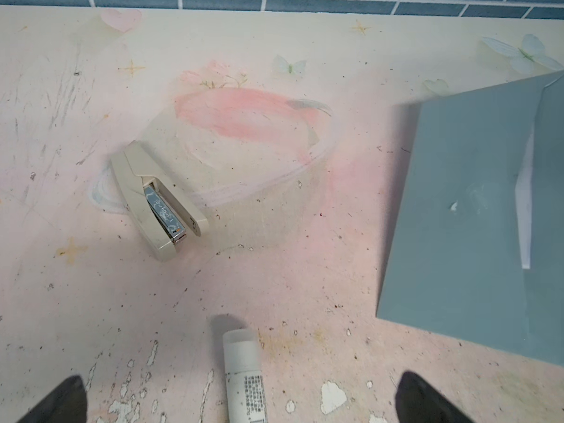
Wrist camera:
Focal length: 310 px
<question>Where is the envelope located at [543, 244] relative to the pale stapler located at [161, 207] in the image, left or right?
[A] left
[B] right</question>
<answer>[B]</answer>
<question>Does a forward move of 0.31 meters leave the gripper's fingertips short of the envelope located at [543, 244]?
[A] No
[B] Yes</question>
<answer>[A]</answer>
